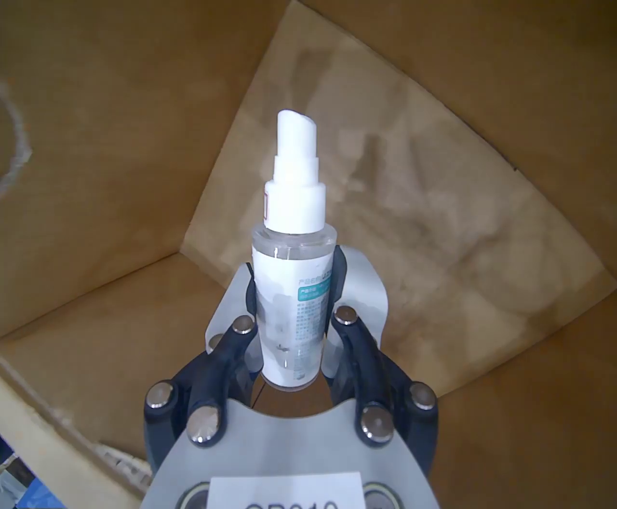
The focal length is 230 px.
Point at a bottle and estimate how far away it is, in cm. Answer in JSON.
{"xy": [294, 244], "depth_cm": 9.4}
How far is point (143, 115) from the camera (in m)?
0.11
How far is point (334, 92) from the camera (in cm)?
15.1
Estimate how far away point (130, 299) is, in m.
0.17
